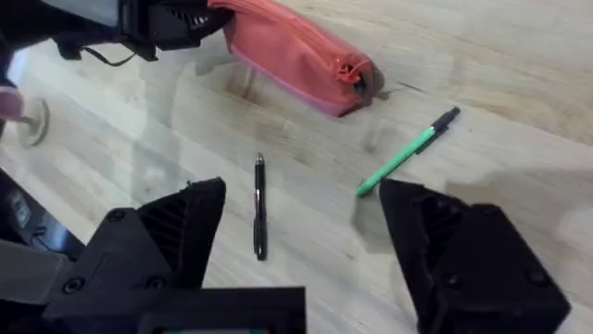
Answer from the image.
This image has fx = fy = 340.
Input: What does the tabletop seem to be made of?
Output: The tabletop seems to be made of light-coloured wood or a wood-look laminate.
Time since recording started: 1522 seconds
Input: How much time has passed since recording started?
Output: 1522 seconds have passed since recording started.
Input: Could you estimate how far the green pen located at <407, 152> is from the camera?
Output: 14.8in
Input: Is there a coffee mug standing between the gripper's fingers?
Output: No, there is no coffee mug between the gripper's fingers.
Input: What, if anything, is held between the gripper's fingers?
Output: The gripper does not appear to be holding anything, as its fingers are open.
